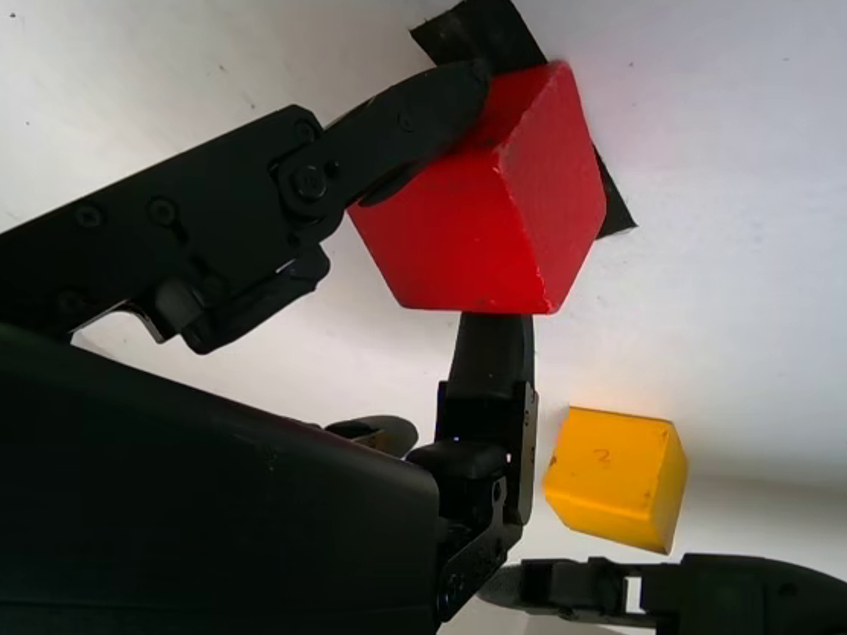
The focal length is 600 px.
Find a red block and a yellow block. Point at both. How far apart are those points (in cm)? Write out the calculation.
Red block: pixel (491, 232), depth ≈ 12.8 cm
Yellow block: pixel (616, 474), depth ≈ 26.1 cm
Difference across the image ≈ 11.6 cm
Depth difference = 26.1 − 12.8 = 13.3 cm
Total distance = √(difference across the image² + depth difference²) = √(11.6² + 13.3²) = 17.6 cm
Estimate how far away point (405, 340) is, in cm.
31.1
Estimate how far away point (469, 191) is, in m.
0.122
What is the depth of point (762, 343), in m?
0.202
